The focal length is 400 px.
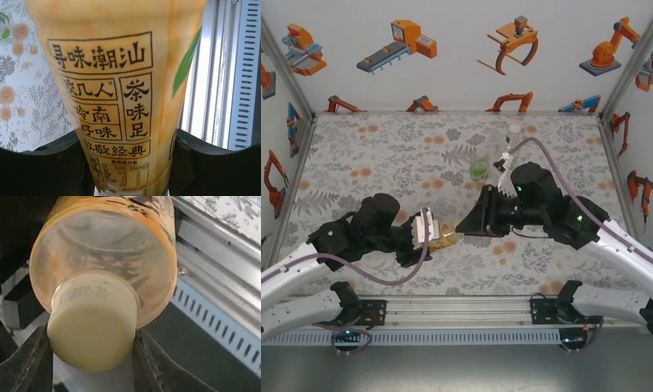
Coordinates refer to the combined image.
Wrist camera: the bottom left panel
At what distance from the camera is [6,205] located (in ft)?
0.703

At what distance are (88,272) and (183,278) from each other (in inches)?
14.73

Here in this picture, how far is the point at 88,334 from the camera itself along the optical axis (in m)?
0.138

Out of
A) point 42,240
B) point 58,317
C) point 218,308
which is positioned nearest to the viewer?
point 58,317

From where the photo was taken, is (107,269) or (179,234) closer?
(107,269)

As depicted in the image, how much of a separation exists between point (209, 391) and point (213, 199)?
39.2 cm

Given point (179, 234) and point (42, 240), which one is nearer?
point (42, 240)

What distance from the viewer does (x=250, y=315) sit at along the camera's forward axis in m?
0.450

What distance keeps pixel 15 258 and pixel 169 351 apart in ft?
1.223

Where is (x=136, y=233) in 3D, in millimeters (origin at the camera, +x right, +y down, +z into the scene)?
(2, -26, 170)

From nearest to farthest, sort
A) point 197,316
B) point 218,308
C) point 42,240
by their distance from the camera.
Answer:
point 42,240, point 218,308, point 197,316

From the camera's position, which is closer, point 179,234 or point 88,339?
point 88,339

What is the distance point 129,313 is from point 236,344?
36.0cm

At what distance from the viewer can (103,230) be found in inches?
6.69

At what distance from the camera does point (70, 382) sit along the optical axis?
2.795 ft

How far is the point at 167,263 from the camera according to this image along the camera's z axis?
0.575ft

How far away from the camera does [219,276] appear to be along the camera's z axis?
47.0 centimetres

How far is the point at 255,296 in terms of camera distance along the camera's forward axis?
44.0 centimetres

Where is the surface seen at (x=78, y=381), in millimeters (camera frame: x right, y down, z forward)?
(-107, 179, 820)

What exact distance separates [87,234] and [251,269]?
0.994 feet

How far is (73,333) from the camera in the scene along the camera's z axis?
137mm

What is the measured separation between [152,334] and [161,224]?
0.424 metres

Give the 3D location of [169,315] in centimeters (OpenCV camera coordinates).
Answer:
(5.3, 2.9, 55.4)
